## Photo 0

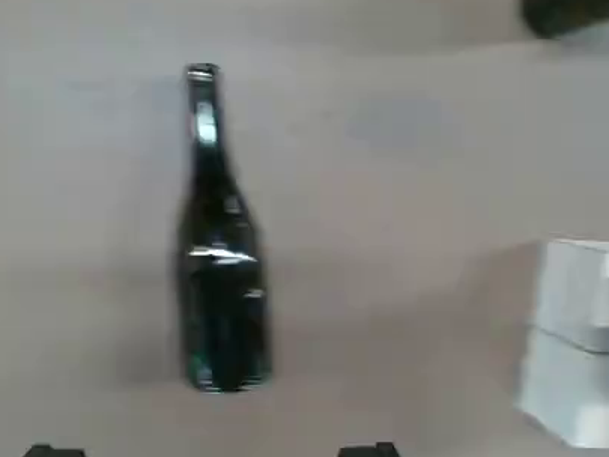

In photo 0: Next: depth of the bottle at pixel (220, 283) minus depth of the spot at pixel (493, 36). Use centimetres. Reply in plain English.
I'd say -11.7cm.
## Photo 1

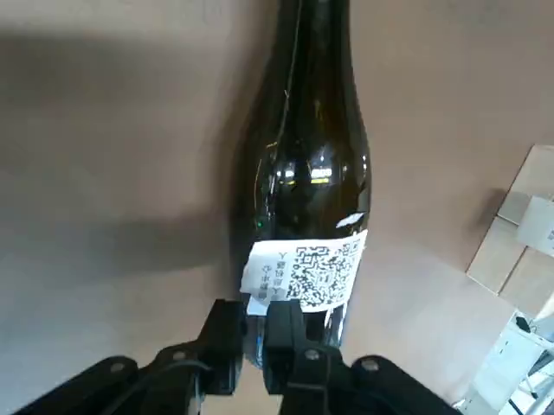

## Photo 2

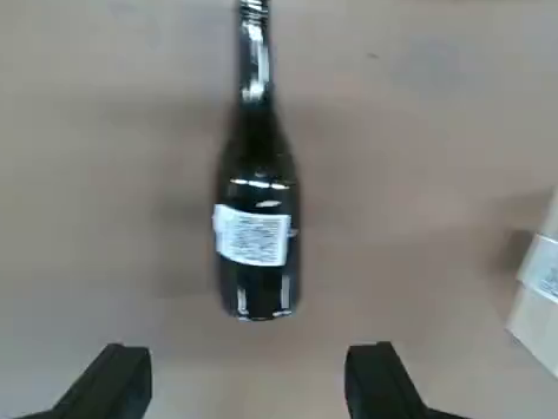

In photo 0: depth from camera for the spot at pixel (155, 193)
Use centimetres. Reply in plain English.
The camera is 56.1cm from the spot at pixel (155, 193).
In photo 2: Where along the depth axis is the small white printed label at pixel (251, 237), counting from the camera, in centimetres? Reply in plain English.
That's 41.2cm.
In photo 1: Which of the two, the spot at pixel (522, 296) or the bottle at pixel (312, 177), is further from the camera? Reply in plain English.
The spot at pixel (522, 296), I'd say.
